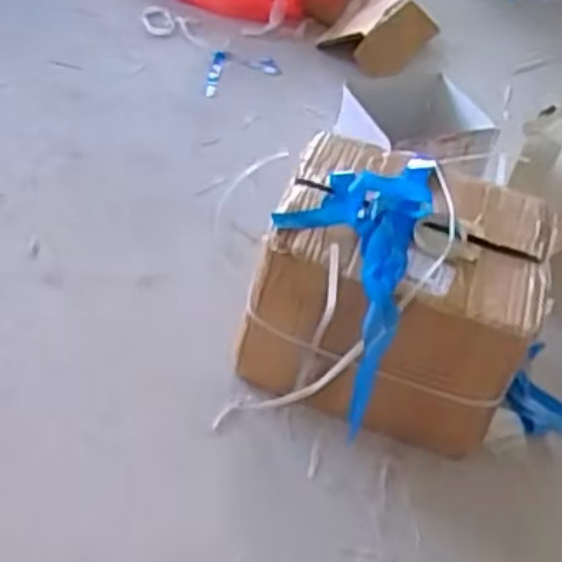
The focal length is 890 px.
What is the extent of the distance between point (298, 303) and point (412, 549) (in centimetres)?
39.6

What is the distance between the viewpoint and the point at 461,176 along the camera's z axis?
152.6cm

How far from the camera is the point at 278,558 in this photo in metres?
1.321

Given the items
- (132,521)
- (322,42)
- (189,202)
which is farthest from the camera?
(322,42)

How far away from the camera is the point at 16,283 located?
5.268ft

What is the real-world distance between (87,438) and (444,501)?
0.562 m

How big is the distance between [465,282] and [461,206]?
0.188 m

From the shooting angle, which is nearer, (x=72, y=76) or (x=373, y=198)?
(x=373, y=198)

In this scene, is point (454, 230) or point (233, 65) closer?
point (454, 230)

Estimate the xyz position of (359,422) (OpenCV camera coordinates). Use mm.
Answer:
(121, 217, 1425)

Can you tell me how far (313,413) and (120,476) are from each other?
32.7 centimetres

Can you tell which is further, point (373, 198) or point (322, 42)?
point (322, 42)

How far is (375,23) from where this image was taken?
230.0 cm

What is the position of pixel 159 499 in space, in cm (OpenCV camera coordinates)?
(-18.2, 32.2, 135.2)

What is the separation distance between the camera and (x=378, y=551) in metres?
1.358

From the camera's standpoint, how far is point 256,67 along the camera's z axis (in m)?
2.163

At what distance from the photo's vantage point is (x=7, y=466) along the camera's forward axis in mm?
1342

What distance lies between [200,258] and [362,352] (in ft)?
1.667

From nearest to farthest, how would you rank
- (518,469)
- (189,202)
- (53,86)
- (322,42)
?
(518,469) → (189,202) → (53,86) → (322,42)

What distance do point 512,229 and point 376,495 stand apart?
462 mm

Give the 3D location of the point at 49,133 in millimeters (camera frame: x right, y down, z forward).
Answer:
(-512, -325, 1906)

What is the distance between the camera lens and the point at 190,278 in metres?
1.679

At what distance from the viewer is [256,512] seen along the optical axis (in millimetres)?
1358
